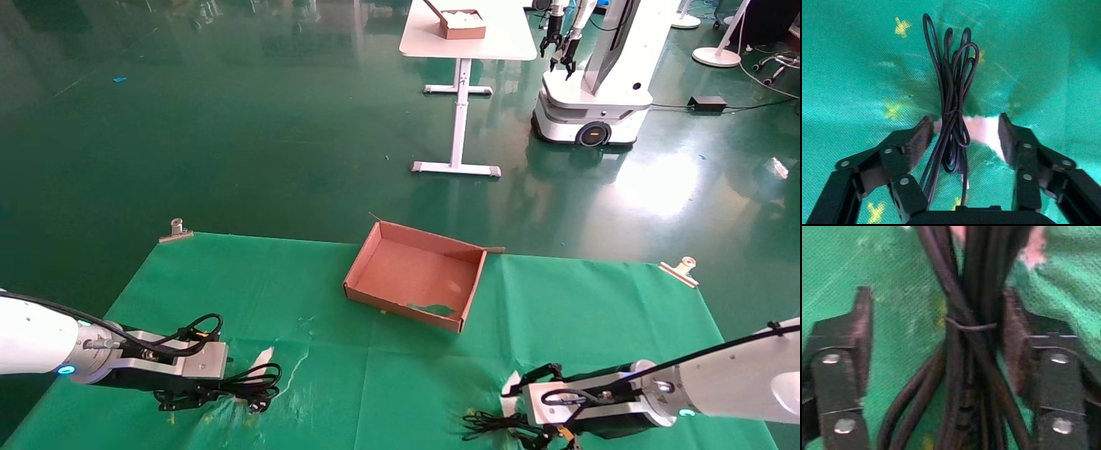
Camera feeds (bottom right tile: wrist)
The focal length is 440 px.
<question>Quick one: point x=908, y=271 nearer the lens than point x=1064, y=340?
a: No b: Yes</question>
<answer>a</answer>
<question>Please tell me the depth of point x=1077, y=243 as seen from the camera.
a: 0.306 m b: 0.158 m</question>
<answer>b</answer>
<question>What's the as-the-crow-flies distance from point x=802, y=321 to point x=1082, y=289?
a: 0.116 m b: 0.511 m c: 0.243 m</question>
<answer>a</answer>
